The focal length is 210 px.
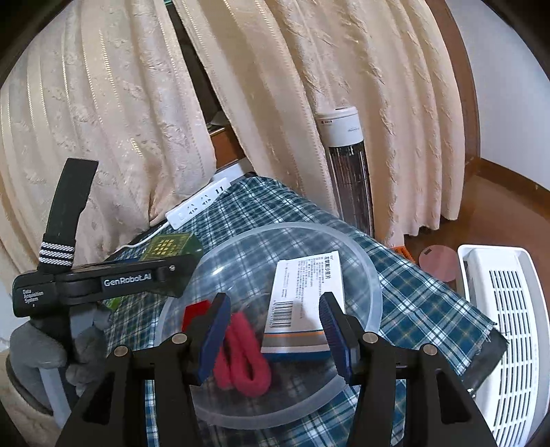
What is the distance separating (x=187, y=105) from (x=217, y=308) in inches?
18.52

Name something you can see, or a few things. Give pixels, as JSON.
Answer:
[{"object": "clear bowl", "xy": [372, 279]}]

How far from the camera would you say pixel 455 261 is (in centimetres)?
84.3

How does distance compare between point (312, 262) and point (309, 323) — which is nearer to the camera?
point (309, 323)

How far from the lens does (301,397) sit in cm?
12.8

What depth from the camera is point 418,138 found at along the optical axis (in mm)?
712

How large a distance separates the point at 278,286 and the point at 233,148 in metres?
0.51

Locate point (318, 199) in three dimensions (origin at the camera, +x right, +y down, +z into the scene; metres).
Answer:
(0.117, -0.120, 0.582)

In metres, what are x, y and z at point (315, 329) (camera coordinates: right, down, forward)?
(0.028, 0.064, 0.143)

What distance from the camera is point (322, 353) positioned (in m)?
0.13

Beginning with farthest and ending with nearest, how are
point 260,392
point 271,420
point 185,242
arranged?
point 185,242
point 260,392
point 271,420

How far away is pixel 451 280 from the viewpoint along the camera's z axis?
782 mm

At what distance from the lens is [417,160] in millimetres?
772

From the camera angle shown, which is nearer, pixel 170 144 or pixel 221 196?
pixel 170 144

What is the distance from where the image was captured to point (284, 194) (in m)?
0.41

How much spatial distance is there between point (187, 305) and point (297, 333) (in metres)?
0.15

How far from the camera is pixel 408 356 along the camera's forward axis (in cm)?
6.4

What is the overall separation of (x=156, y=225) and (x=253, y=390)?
558 millimetres
